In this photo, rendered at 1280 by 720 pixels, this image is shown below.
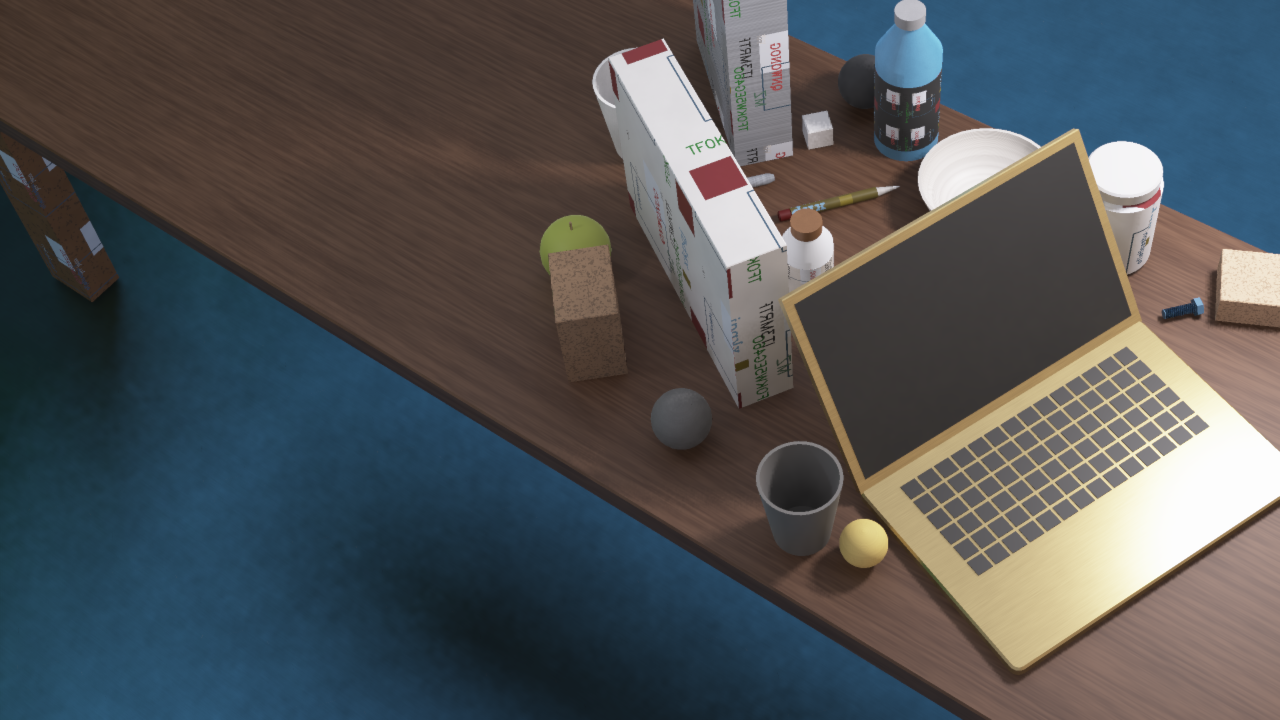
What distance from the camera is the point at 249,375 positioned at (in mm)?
2746

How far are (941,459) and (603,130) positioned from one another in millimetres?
543

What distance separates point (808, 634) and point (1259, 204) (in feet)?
3.215

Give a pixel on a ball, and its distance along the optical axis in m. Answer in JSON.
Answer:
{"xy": [681, 418], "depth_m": 1.681}

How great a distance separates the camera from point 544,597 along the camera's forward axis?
2.480m

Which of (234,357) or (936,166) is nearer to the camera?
(936,166)

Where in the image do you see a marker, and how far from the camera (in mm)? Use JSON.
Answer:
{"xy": [837, 201], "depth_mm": 1868}

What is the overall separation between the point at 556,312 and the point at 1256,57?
167.0cm

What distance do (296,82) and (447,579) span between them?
76.7 centimetres

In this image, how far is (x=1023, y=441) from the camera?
167.8 centimetres

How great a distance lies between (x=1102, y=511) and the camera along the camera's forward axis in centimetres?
163.0

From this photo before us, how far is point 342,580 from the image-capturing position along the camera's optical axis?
2.525 meters

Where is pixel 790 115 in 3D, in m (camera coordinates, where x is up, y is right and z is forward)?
(0.247, 0.152, 1.874)

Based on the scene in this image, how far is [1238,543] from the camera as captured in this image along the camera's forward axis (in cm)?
161.2

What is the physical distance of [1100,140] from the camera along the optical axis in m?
2.859

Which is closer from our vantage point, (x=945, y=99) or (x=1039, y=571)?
(x=1039, y=571)

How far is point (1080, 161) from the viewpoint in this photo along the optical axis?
168.1 cm

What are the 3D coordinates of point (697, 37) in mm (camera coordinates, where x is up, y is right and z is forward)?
(352, 63, 2019)

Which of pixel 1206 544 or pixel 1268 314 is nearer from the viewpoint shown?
pixel 1206 544
